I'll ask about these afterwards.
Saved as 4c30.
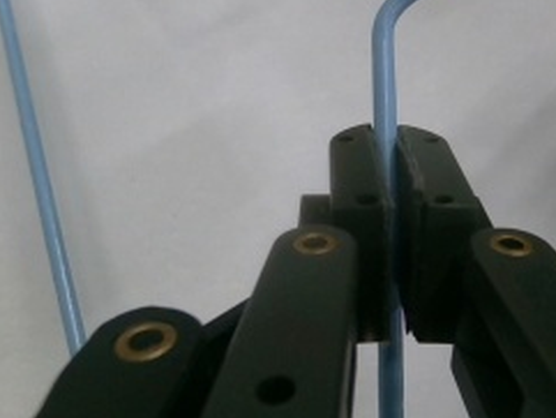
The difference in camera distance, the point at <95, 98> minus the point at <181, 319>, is 4.3 inches.
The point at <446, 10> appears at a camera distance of 9.9 inches.
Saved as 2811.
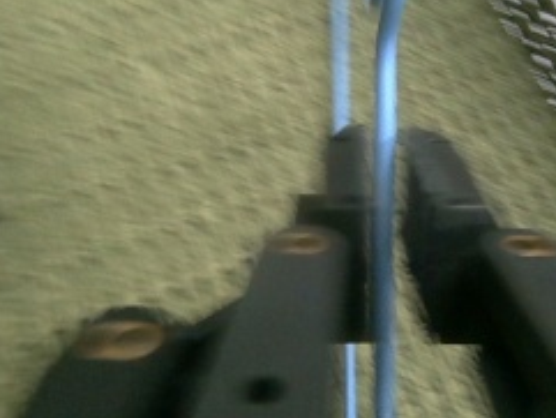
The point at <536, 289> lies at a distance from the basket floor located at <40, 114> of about 7.6 inches.
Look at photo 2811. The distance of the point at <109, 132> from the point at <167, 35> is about 2.0 inches.
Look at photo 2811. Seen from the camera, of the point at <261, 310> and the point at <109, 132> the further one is the point at <109, 132>.
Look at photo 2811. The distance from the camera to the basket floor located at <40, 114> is 8.1 inches.
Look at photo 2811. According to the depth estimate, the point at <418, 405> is 7.0 inches from the camera.
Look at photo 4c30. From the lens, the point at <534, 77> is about 9.8 inches away.
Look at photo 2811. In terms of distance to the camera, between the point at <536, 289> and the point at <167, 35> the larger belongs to the point at <167, 35>.
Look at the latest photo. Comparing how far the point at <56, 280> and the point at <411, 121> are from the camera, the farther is the point at <411, 121>.
